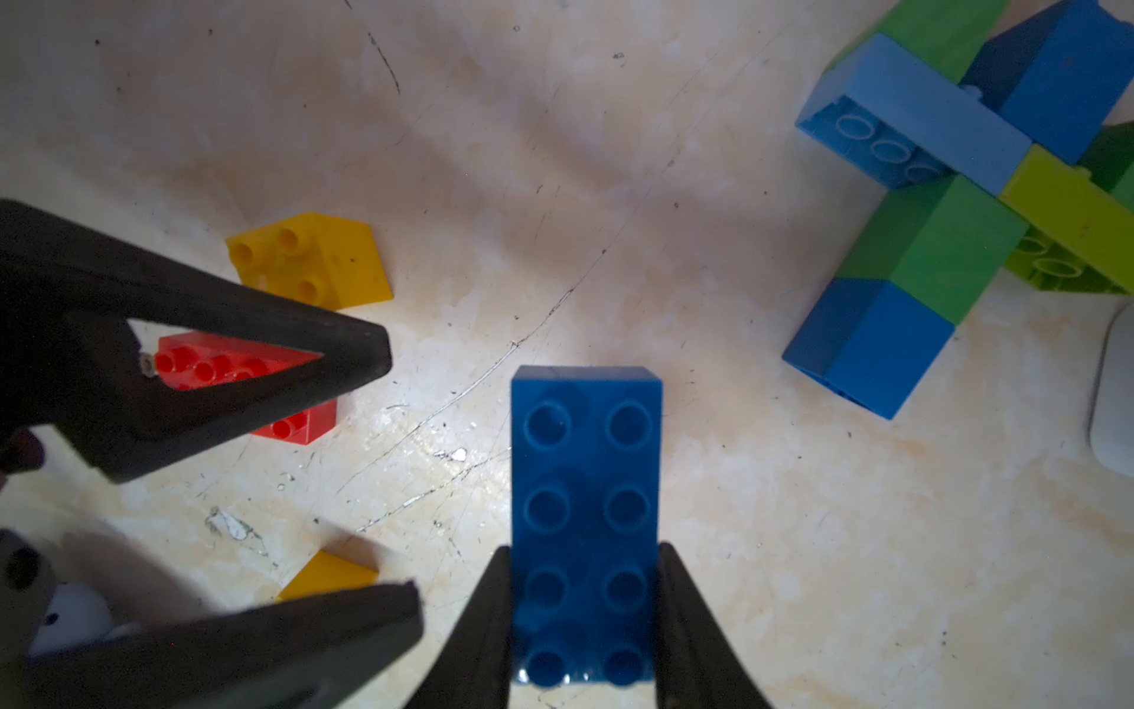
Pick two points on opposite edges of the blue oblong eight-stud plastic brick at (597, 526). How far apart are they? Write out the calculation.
Real size ~ 3.0 cm
Edges: (512, 526), (656, 527)
Size in pixels = sqrt((656 - 512)**2 + (527 - 526)**2) = 144 px
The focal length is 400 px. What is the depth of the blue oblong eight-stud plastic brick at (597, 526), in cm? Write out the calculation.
Depth = focal length * real size / size in pixels = 400 * 3.0 / 144 = 8.3 cm
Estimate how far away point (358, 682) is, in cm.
6.5
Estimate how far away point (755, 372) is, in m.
0.178
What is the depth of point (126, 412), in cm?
9.6
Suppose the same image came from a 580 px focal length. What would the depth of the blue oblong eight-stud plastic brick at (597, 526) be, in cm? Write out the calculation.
Depth = focal length * real size / size in pixels = 580 * 3.0 / 144 = 12.1 cm
